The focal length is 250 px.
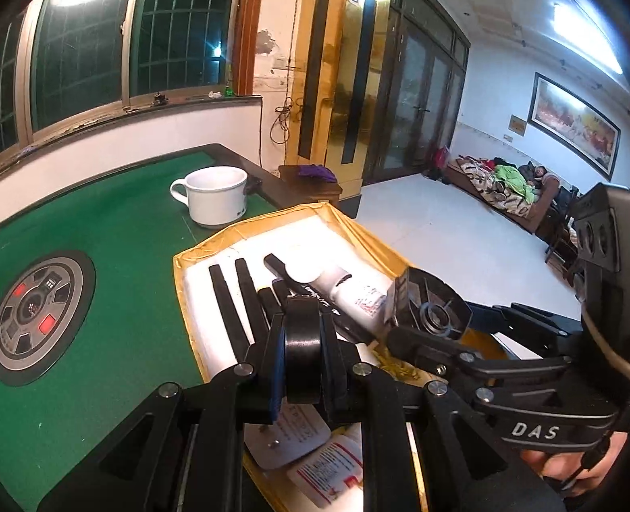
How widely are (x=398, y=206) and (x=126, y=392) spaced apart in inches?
94.02

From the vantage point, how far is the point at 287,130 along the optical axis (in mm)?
1467

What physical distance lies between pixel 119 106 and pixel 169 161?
82.6 centimetres

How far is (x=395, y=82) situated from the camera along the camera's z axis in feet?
6.370

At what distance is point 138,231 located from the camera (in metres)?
0.289

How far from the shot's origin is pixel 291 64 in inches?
46.94

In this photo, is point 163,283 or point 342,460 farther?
point 163,283

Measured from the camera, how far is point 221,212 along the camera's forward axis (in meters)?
0.292

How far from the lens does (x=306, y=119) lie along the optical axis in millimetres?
1379

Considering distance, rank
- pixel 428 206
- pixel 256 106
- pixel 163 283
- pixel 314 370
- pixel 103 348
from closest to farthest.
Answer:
pixel 314 370 → pixel 103 348 → pixel 163 283 → pixel 256 106 → pixel 428 206

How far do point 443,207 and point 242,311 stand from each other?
9.079 ft

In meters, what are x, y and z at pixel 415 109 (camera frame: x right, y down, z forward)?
(1.208, -1.724, 2.398)

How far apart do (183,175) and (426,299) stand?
1.635 feet

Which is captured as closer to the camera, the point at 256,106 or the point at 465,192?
the point at 256,106

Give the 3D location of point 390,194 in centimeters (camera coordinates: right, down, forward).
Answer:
(78.1, -62.4, 242.3)

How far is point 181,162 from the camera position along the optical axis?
50.7cm

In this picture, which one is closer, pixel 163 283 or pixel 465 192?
pixel 163 283

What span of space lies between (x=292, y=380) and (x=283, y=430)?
58 mm

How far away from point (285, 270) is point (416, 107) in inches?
121.04

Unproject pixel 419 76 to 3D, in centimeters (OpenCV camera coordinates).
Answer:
(122.9, -204.0, 212.0)

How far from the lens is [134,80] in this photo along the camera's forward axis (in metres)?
0.767

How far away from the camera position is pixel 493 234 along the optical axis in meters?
2.194

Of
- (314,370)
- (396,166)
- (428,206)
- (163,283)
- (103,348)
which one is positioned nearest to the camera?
(314,370)
